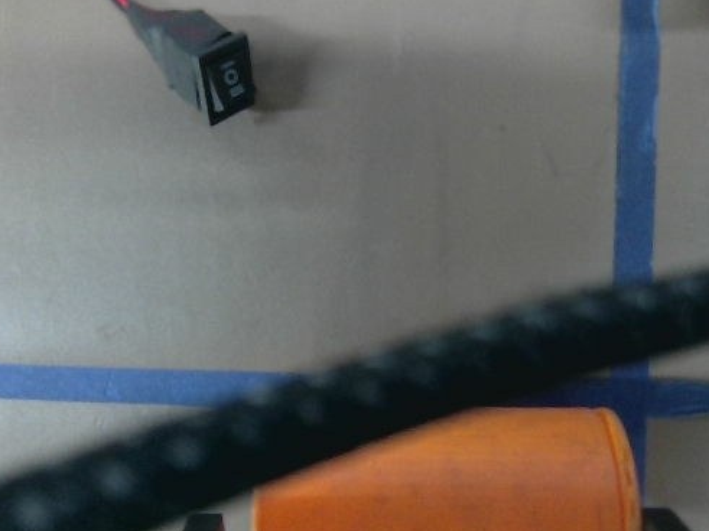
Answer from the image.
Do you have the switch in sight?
yes
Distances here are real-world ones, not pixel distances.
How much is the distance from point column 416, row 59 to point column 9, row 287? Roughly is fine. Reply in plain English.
The estimated distance from point column 9, row 287 to point column 416, row 59 is 5 in.
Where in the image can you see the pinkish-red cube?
The camera can't see the pinkish-red cube from here.
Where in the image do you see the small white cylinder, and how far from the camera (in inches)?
No small white cylinder in view, so I can't say.
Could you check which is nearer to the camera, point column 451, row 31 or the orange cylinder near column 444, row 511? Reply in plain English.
For point column 451, row 31 versus the orange cylinder near column 444, row 511, closer to the camera is the orange cylinder near column 444, row 511.
